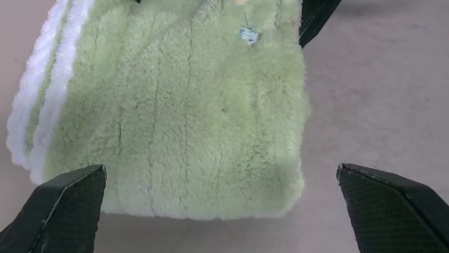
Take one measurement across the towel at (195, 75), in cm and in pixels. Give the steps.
True size ≈ 12.1 cm
Edge pixels: (24, 75), (304, 75)
Size in pixels = 304 - 24 = 280 px
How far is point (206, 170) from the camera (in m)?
0.127
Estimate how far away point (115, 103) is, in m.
0.136
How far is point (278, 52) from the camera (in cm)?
13.8
